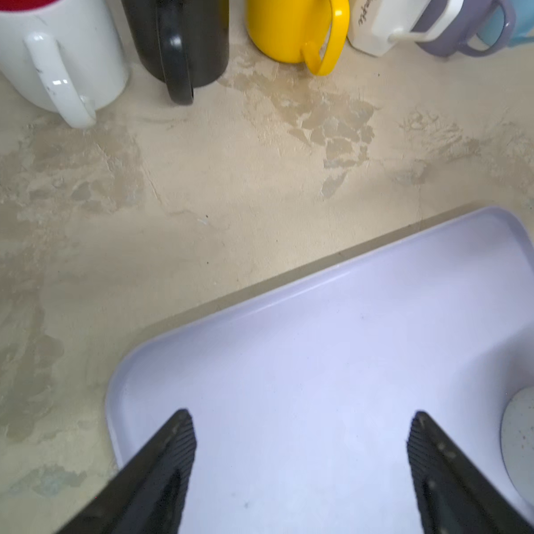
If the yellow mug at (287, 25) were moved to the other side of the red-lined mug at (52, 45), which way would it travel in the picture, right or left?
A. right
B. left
B.
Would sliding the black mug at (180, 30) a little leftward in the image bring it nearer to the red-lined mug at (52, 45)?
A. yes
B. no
A.
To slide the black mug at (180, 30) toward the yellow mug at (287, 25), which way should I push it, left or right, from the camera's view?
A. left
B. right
B.
